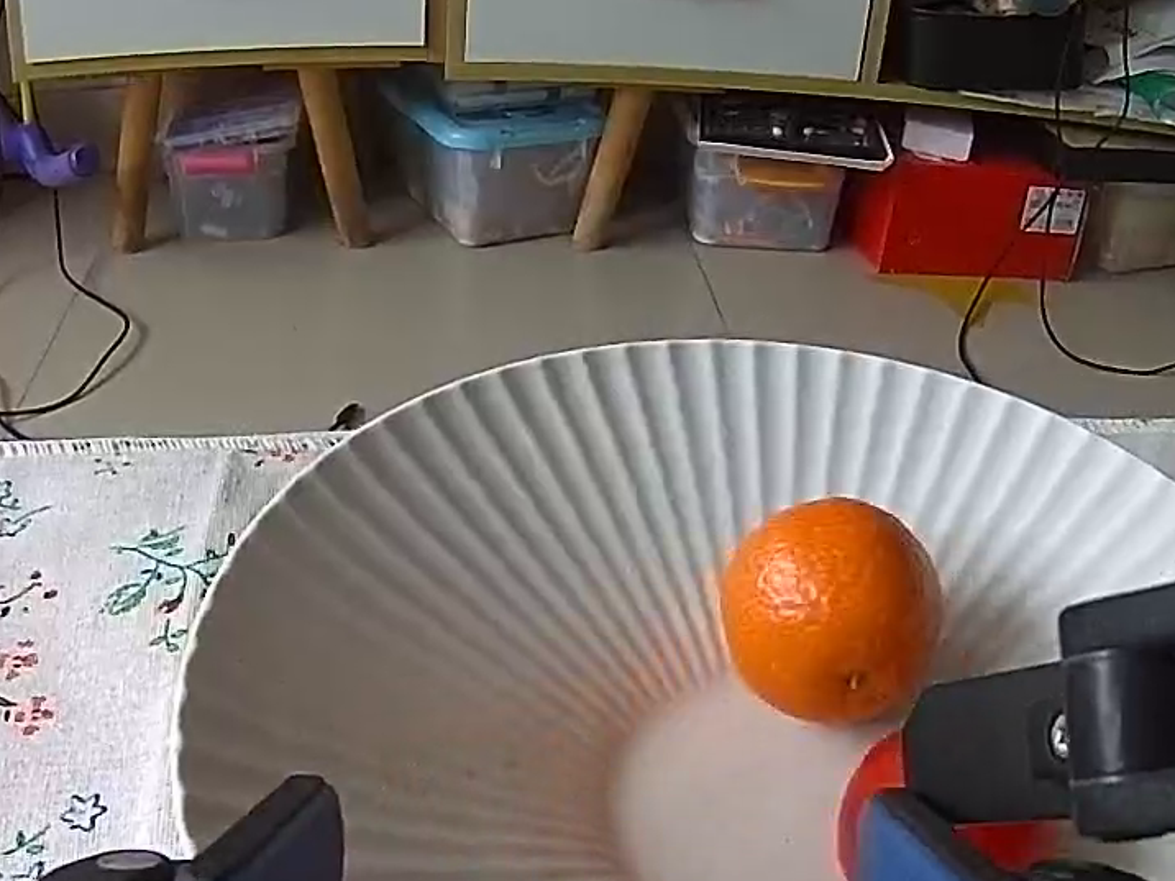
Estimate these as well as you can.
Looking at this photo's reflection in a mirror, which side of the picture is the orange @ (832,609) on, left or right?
Left.

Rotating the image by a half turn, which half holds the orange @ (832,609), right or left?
Left.

